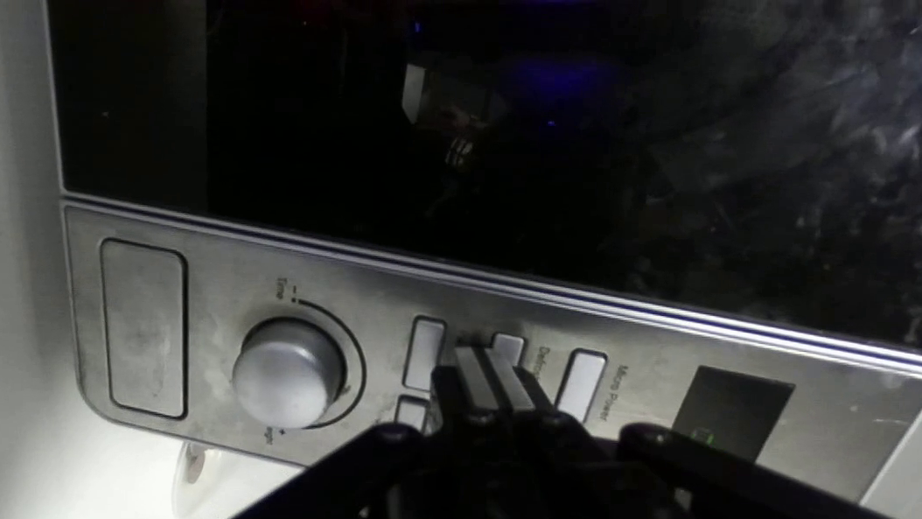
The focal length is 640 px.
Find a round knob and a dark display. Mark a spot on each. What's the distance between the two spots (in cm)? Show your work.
Round knob: at (287, 374), depth ≈ 18.7 cm
Dark display: at (735, 406), depth ≈ 16.9 cm
Offset across the image ≈ 12.1 cm
Depth offset = 18.7 − 16.9 = 1.8 cm
Total distance = √(offset across the image² + depth offset²) = √(12.1² + 1.8²) = 12.2 cm
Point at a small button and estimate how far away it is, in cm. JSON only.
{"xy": [510, 348], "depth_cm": 17.6}
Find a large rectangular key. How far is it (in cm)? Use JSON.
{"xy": [144, 328], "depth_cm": 20.8}
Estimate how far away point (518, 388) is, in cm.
14.6
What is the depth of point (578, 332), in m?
0.171
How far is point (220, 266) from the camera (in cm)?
19.1
